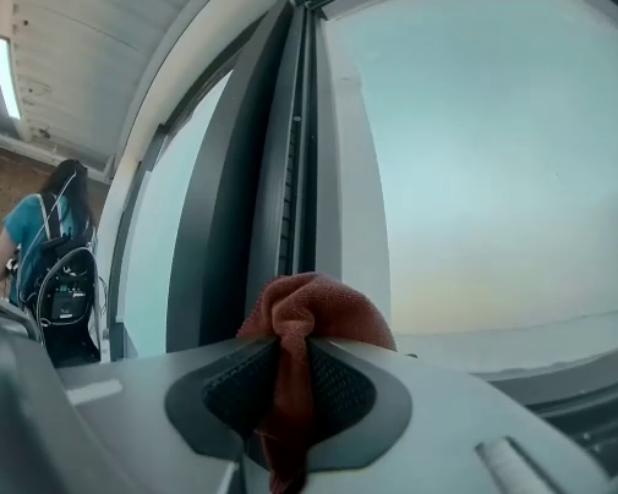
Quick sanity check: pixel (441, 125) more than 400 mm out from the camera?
No

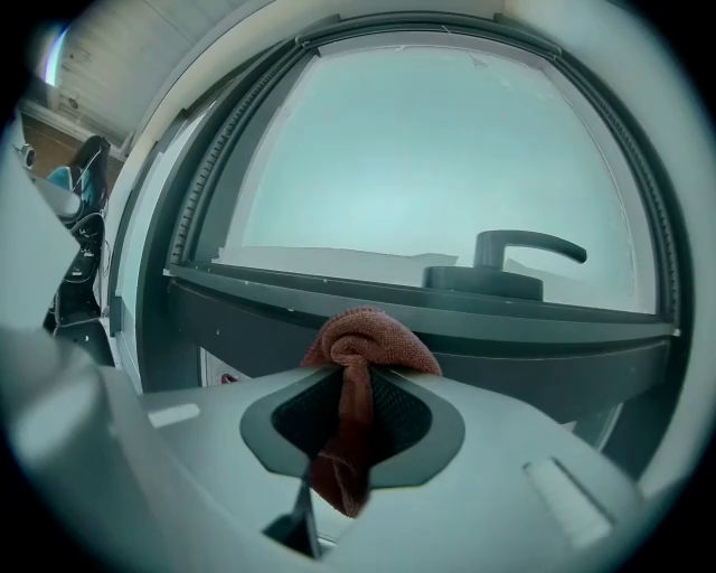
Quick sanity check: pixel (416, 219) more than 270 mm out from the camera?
No

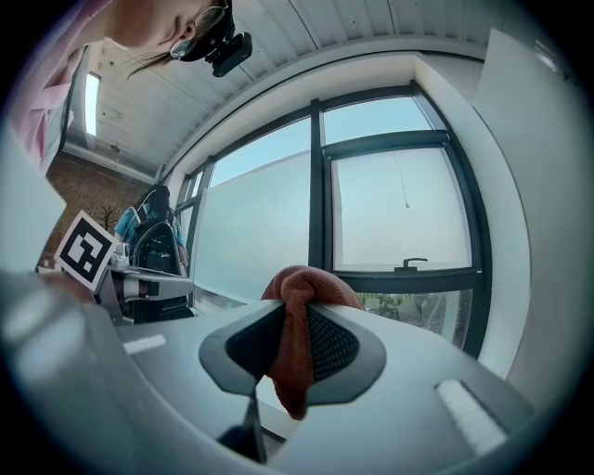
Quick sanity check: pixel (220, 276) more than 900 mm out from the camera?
Yes

